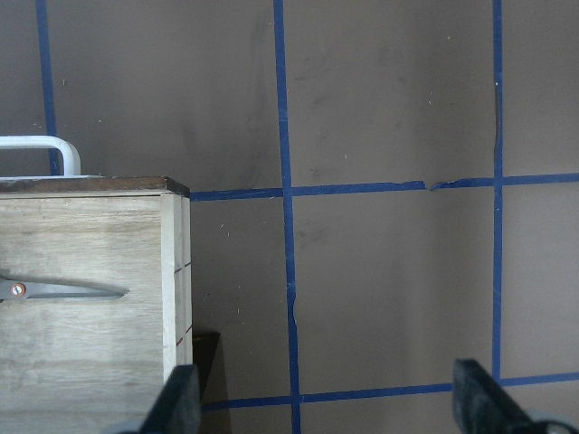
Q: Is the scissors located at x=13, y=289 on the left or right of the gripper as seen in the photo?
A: left
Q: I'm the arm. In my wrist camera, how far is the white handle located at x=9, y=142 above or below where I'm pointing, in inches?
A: up: 3.8
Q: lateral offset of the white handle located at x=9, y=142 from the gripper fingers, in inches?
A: left: 8.5
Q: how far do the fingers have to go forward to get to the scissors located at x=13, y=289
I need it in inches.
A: 6.5
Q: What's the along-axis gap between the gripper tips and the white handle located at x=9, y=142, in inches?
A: 5.9
